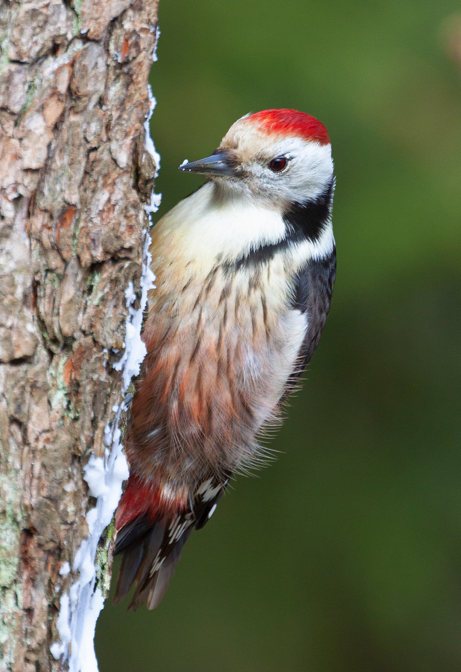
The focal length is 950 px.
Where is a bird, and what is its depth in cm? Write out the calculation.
Location: (224, 334)
Edge pixels: (134, 610), (295, 112)
Apparent size = sqrt((295 - 134)^2 + (610 - 112)^2) = 523 px
True size: about 18.5 cm
Distance = focal length * true size / apparent size = 950 * 18.5 / 523 = 33.6 cm
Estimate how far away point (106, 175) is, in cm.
26.5
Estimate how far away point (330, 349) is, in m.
0.450
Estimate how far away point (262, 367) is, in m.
0.336
